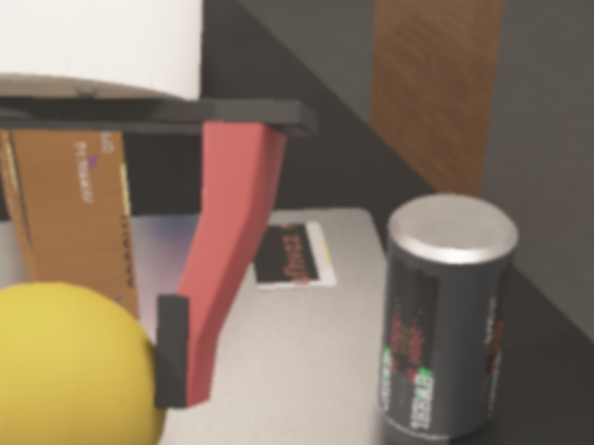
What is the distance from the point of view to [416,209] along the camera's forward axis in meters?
0.52

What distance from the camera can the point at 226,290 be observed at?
25.6cm

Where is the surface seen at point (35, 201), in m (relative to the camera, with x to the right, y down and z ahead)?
(-0.145, -0.011, 0.575)

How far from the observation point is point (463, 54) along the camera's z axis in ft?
6.99

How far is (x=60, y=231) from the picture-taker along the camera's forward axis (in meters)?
0.59

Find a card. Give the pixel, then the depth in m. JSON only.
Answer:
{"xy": [292, 258], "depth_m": 0.704}

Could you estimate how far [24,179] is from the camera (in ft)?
1.86

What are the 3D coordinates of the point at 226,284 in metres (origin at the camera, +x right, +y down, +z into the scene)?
(-0.017, 0.016, 0.254)

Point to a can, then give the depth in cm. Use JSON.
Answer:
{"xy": [443, 314], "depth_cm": 49.4}

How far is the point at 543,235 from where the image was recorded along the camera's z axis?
2.52 metres

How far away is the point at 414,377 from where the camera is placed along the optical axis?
52.0 cm

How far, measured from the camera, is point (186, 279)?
25.1cm
